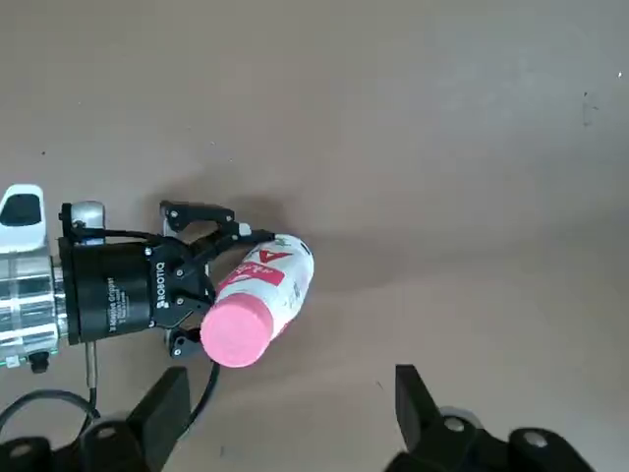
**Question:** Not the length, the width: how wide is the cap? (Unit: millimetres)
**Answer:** 40 millimeters.

